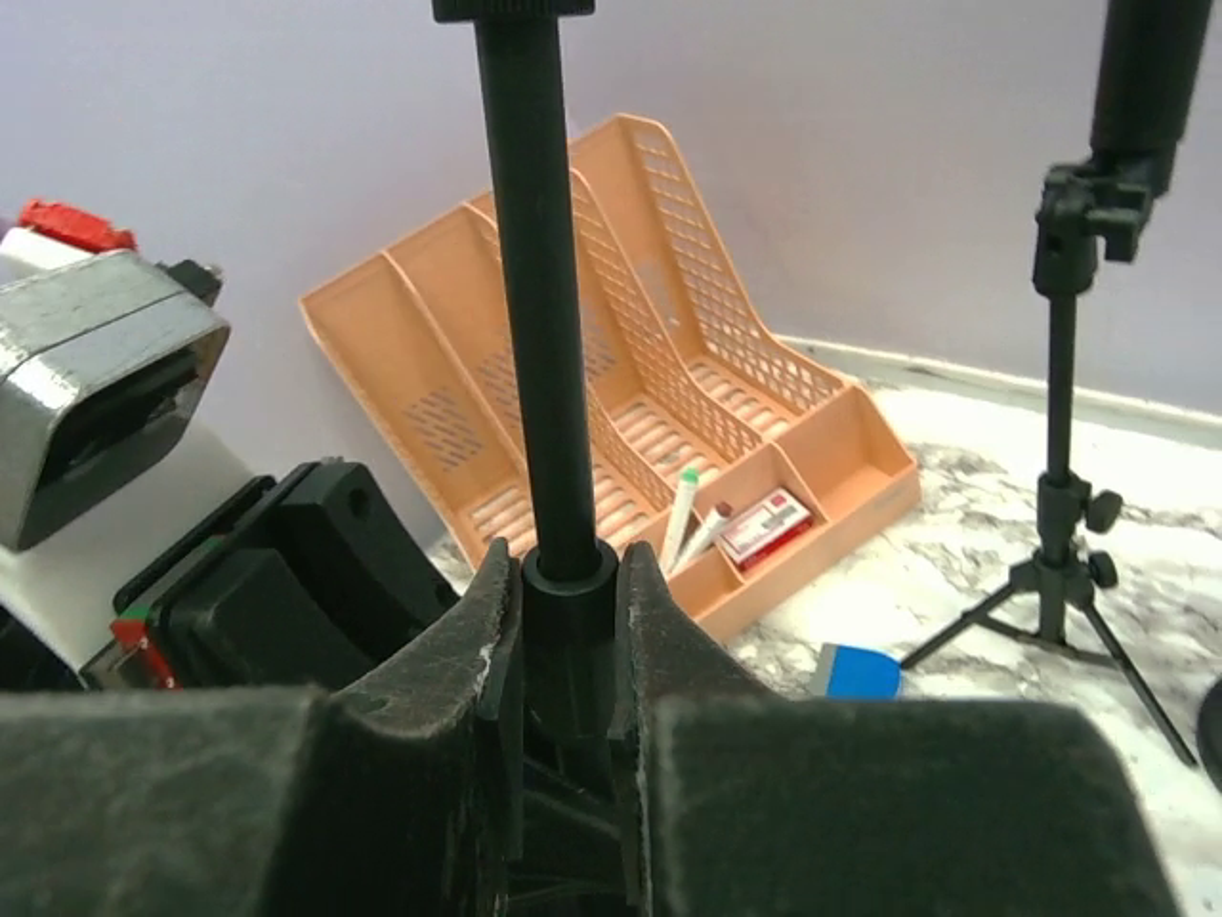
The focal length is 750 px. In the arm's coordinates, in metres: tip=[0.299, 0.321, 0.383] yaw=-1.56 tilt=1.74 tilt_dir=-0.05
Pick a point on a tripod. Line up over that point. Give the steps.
Tripod: at (1093, 199)
Where the gripper would land: (587, 562)
Error right in the picture ≈ 0.174 m
Error up in the picture ≈ 0.168 m
Picture right, in the arm's axes = (cos(yaw), sin(yaw)) = (cos(-1.56), sin(-1.56)) = (0.011, -1.000)
Picture up, in the arm's axes = (-sin(yaw), cos(yaw)) = (1.000, 0.011)
Move = error right · picture right + error up · picture up = 0.174 · (0.011, -1.000) + 0.168 · (1.000, 0.011) = (0.170, -0.172) m
Goal = tip + move = (0.299, 0.321) + (0.170, -0.172) = (0.469, 0.149) m
Length of the move = √(0.170² + (-0.172)²) = 0.242 m
Lined up to begin with (within 0.02 m)? 0.242 ≥ 0.02, so no
